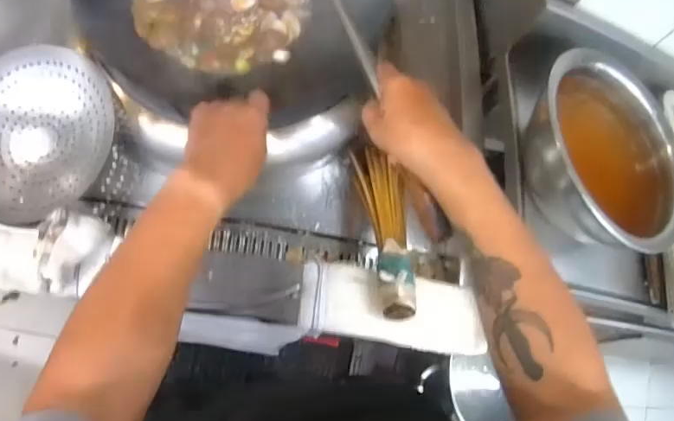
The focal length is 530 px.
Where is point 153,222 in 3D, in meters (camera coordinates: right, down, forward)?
(-0.152, 0.009, 0.424)

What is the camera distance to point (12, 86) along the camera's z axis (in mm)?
671

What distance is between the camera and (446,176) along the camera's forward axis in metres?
0.435

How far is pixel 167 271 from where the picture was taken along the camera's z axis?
1.289 feet

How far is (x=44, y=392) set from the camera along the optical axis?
309 millimetres

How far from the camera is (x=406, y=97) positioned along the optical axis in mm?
469

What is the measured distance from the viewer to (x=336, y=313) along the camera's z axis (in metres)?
0.688

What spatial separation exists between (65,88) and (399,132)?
20.30 inches

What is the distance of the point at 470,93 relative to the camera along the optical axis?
35.70 inches

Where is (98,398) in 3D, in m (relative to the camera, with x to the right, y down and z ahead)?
(-0.157, 0.125, 0.312)

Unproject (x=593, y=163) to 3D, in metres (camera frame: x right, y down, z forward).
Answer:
(0.447, -0.091, 0.843)

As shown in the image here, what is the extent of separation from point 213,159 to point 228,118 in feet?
0.199

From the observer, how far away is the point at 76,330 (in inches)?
13.71

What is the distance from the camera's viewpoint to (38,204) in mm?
643

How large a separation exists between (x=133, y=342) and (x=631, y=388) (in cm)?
235.2
